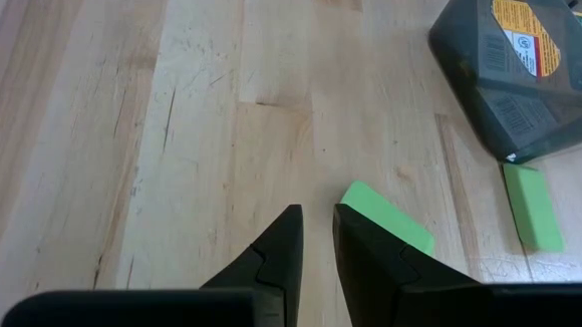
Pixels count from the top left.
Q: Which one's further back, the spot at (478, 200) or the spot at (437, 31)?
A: the spot at (437, 31)
